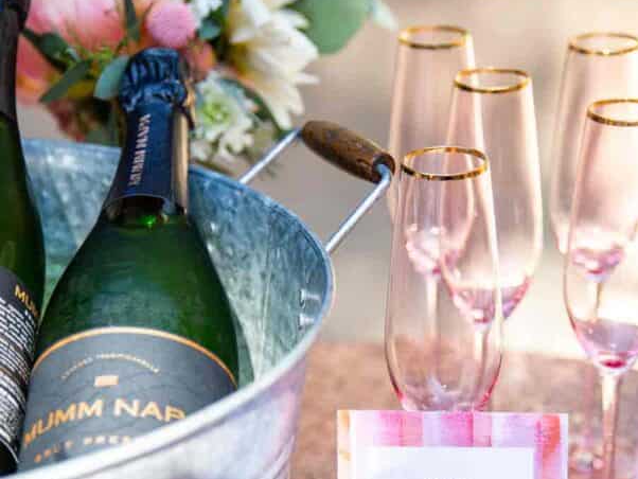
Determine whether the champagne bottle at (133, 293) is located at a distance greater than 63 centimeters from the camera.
yep
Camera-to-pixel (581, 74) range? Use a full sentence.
Relative to the camera, pixel (581, 74) sits at a depth of 109.6 centimeters.
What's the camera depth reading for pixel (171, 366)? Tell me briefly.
The camera sees pixel (171, 366) at a depth of 87.6 centimeters.
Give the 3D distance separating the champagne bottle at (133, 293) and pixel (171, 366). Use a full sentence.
The Euclidean distance from the champagne bottle at (133, 293) to pixel (171, 366) measures 11.7 centimeters.
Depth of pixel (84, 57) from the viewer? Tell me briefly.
The depth of pixel (84, 57) is 106.8 centimeters.
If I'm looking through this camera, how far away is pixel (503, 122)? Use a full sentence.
The distance from the camera to pixel (503, 122) comes out to 103.9 centimeters.
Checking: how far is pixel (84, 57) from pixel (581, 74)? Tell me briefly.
The distance from pixel (84, 57) to pixel (581, 74) is 25.4 centimeters.
